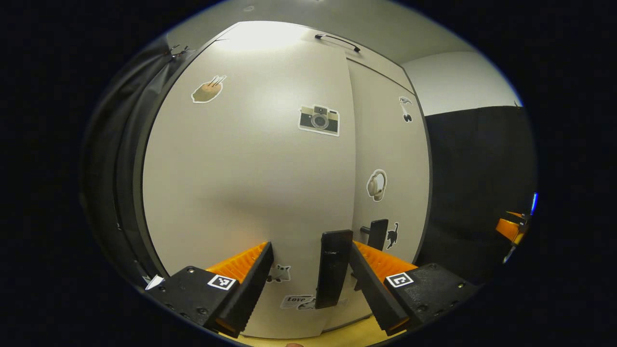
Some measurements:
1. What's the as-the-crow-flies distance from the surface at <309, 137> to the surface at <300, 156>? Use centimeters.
2.5 centimeters
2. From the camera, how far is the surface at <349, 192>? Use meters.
0.160 meters
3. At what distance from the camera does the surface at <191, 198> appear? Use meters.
0.112 meters
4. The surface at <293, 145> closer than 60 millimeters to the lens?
no
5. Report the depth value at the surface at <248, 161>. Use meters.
0.131 meters
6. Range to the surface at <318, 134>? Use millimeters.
154 millimeters
